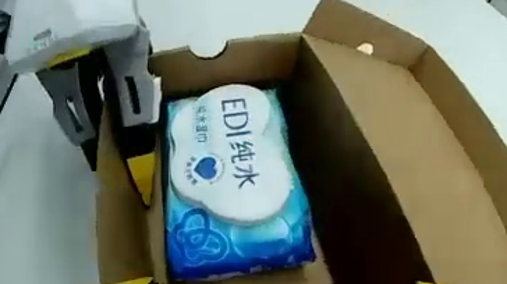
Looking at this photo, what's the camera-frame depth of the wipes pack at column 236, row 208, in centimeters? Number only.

16.3

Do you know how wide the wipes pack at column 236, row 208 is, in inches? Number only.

3.2

